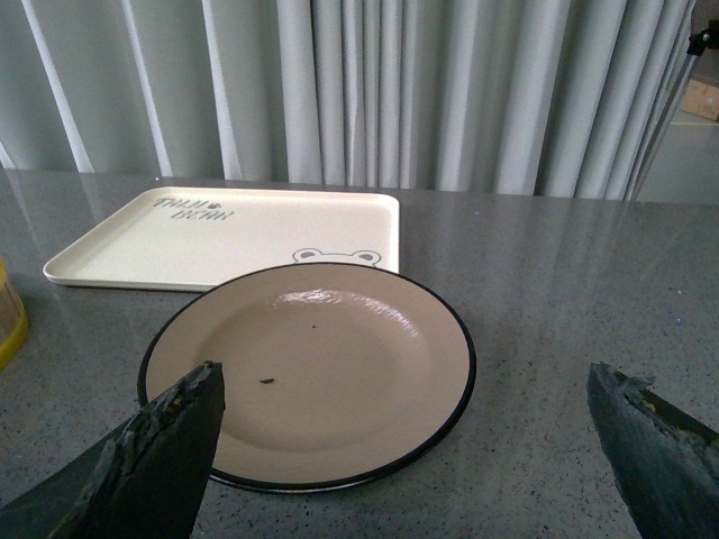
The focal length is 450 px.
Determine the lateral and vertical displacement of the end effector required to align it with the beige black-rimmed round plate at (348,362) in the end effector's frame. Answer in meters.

It's 0.017 m to the left and 0.160 m down.

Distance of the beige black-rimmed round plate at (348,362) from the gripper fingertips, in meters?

My estimate: 0.248 m.

